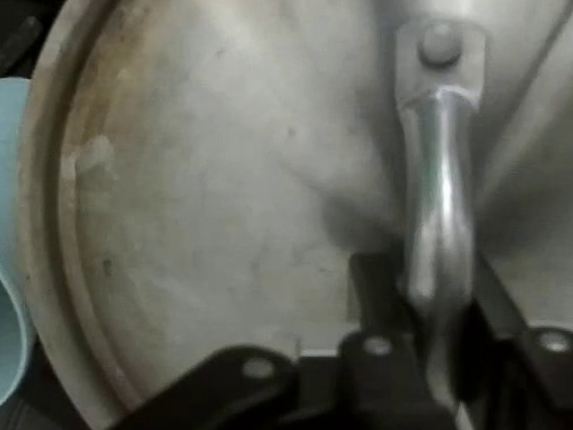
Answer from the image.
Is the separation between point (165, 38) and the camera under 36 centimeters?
yes
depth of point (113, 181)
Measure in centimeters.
approx. 18.3 centimeters
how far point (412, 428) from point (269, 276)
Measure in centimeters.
approx. 8.3 centimeters
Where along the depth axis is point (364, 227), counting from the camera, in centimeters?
approx. 17.5 centimeters
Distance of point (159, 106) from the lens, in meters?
approx. 0.180 meters
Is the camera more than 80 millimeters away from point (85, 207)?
yes
